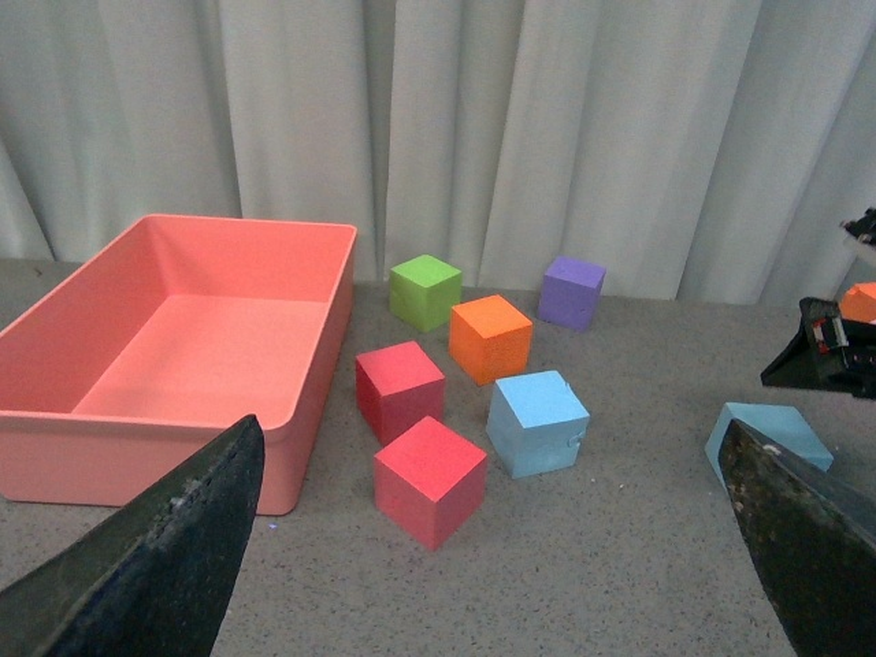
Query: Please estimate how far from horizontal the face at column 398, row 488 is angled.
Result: 89°
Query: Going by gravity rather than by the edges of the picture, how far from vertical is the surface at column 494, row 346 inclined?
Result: 1°
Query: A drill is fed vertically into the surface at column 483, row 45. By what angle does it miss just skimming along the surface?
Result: 3°
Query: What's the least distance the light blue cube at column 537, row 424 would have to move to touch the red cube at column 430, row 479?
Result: 4 cm
